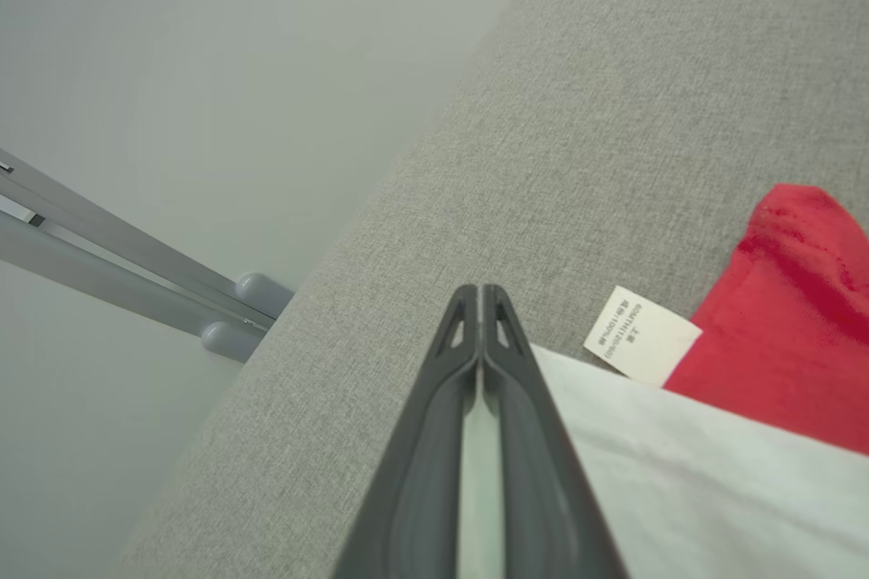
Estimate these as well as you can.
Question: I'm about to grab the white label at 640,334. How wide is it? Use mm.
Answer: 31 millimeters

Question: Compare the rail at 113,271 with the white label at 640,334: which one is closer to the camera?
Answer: The white label

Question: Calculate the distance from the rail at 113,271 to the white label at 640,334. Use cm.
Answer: 49.2 centimeters

